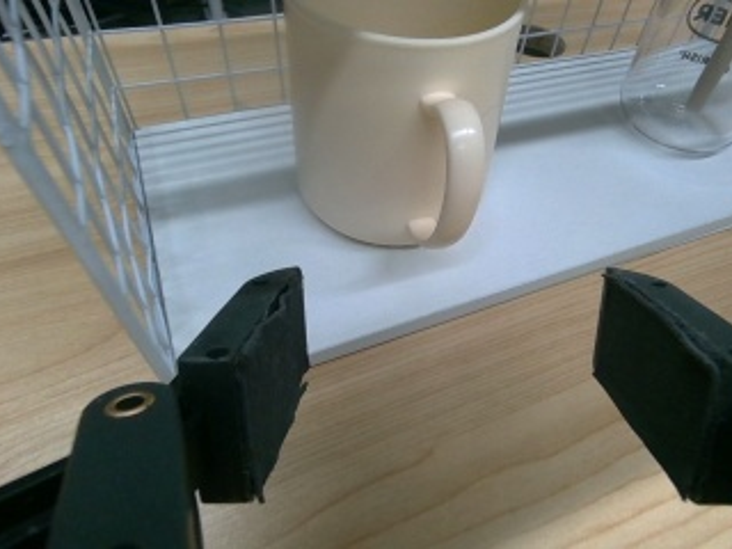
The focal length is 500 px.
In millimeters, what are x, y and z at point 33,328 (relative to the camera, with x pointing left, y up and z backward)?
(129, -21, -202)

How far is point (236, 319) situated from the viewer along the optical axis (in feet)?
0.268

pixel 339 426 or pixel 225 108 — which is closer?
pixel 339 426

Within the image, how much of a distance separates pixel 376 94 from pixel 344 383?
4.12 inches

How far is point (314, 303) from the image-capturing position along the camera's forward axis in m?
0.195

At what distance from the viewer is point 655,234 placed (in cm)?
22.3

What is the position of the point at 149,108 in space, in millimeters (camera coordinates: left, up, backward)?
(121, 94, -289)

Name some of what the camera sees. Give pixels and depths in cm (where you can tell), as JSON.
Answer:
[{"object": "clear glass jar", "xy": [707, 78]}, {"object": "cream mug", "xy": [376, 113], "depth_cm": 15.6}]

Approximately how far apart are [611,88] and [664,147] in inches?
2.29

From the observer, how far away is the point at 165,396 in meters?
0.068

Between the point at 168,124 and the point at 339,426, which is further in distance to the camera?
the point at 168,124

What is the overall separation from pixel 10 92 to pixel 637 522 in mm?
371

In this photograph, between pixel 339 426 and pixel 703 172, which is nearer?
pixel 339 426

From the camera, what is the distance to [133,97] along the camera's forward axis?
0.964ft

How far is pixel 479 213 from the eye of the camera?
227 millimetres

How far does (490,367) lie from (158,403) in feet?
0.502

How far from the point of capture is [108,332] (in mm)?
202

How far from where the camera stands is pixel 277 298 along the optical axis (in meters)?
0.090
